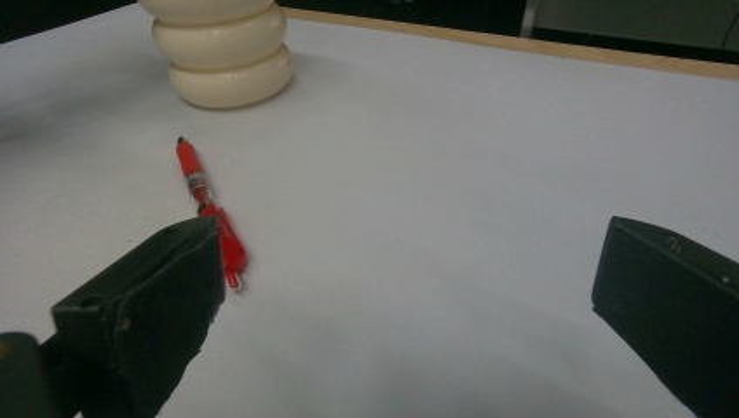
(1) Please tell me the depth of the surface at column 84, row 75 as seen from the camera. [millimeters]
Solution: Maybe 374 mm.
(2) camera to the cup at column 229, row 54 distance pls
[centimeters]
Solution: Looks like 28 cm.
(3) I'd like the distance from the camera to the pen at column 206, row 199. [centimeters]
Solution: Around 21 cm.
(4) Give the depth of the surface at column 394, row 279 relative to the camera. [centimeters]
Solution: 18 cm or so.
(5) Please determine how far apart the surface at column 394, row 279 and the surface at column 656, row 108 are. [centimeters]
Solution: 25 cm or so.
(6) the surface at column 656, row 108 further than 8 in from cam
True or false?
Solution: True
